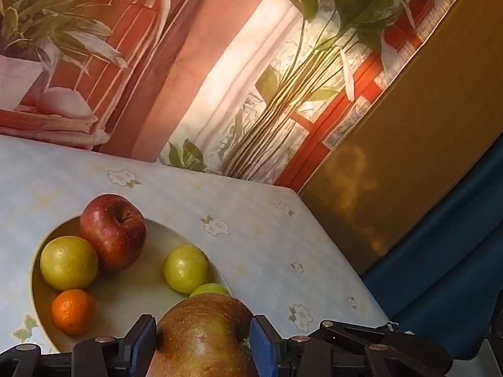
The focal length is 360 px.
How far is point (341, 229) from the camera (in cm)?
89.2
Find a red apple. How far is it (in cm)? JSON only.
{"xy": [112, 230], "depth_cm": 28.9}
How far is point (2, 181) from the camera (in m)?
0.331
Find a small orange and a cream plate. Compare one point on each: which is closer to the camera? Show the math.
Small orange: pixel (72, 311), depth ≈ 24.4 cm
Cream plate: pixel (132, 293), depth ≈ 32.0 cm
Compare the depths: 24.4 < 32.0
Answer: small orange
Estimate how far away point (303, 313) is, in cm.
44.1
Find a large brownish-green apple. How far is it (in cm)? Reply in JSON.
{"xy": [206, 357], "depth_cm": 13.7}
